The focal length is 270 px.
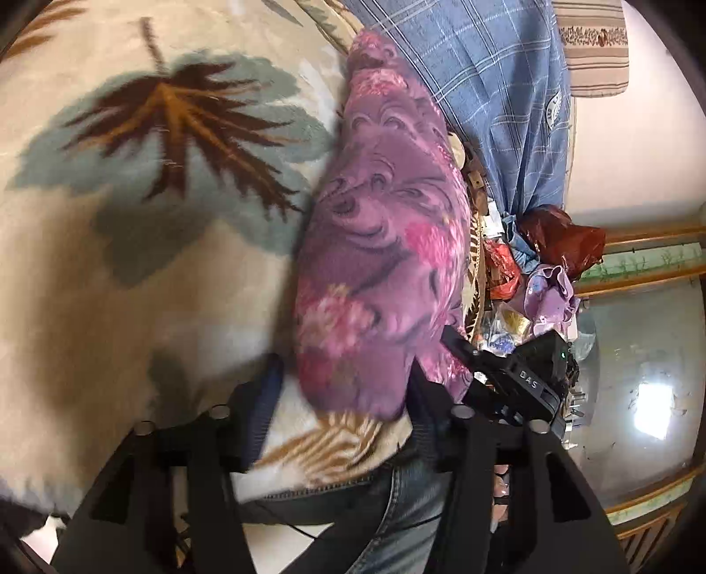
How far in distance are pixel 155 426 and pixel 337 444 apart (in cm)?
13.3

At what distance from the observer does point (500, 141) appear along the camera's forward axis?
464mm

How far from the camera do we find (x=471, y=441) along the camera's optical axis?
6.3 centimetres

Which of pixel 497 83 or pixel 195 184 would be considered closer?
pixel 195 184

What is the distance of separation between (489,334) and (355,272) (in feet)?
2.084

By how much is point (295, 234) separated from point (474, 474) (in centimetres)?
12.3

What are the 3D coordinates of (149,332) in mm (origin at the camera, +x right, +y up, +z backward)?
(-64, -15, -74)

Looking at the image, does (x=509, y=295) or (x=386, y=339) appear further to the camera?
(x=509, y=295)

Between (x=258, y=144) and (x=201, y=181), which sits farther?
(x=258, y=144)

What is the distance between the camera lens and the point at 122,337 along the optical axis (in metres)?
0.066

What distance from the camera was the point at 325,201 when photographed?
0.125 meters

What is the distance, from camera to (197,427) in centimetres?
6.9

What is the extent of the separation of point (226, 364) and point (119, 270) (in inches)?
2.16

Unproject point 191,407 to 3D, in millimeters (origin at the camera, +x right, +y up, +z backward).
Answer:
(-57, -45, -86)

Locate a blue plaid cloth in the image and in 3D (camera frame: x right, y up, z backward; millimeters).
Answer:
(493, 88), at (291, 380, -348)

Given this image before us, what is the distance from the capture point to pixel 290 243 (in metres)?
0.128

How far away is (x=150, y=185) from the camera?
0.073 m

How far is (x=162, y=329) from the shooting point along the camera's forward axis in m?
0.078
